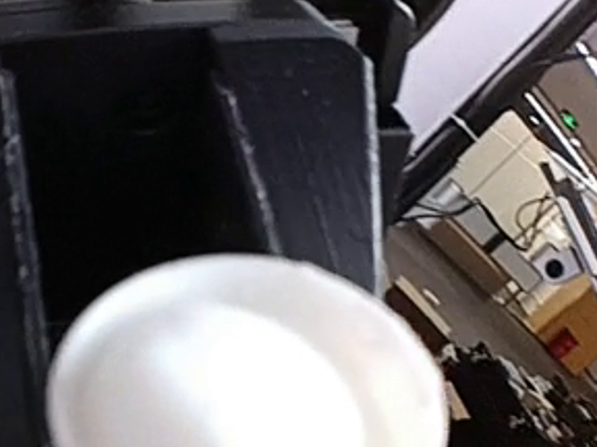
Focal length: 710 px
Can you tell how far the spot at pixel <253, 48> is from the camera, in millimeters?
about 88 mm
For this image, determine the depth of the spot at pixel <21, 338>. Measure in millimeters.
about 65 mm
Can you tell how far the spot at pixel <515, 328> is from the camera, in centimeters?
about 479.2 cm
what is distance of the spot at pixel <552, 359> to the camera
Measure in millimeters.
about 5069 mm
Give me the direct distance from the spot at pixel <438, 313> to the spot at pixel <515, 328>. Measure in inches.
about 42.6 in
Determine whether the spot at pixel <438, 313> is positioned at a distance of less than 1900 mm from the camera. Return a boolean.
false
